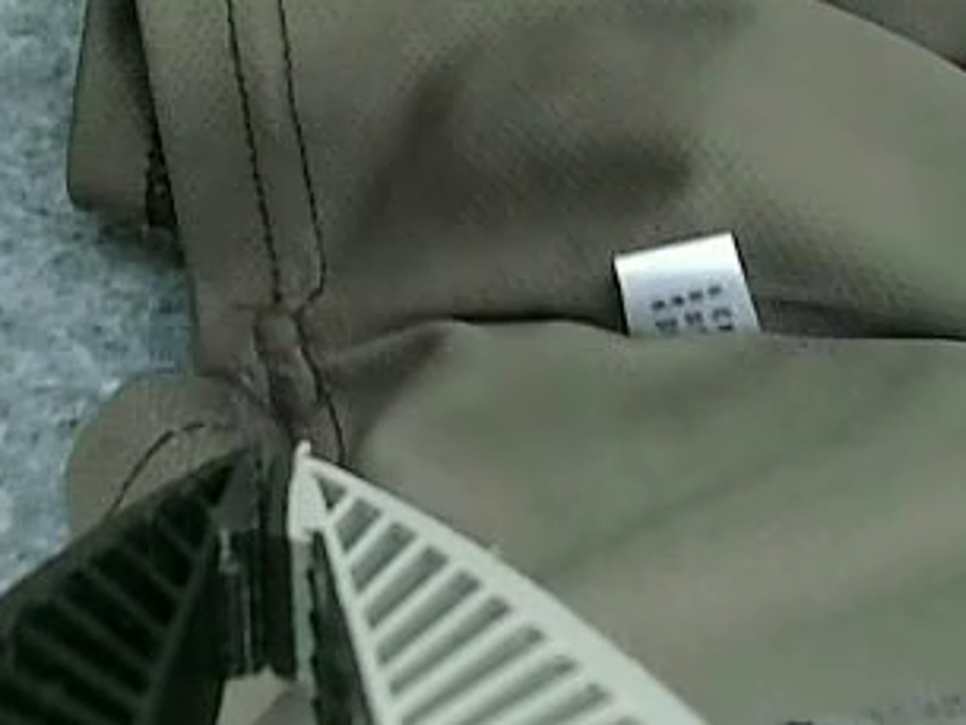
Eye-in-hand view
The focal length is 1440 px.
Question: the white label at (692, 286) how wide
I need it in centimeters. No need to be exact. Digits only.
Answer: 2

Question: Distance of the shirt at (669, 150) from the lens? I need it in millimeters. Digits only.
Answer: 198

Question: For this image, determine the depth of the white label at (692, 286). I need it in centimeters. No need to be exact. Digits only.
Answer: 20

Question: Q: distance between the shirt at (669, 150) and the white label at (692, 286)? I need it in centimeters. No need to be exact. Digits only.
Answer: 2

